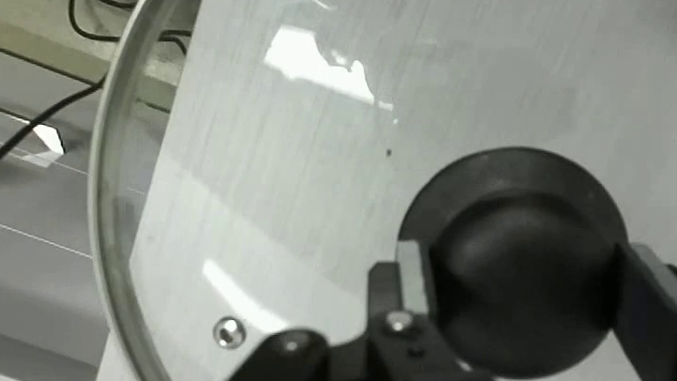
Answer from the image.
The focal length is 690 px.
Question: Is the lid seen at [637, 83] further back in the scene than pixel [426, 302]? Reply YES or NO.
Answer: YES

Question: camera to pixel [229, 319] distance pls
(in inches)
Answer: 16.6 in

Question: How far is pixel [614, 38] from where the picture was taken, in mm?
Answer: 355 mm

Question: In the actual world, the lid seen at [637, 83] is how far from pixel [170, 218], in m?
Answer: 0.272 m

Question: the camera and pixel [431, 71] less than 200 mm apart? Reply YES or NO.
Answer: NO

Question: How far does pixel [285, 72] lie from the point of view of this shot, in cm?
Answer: 38.3 cm

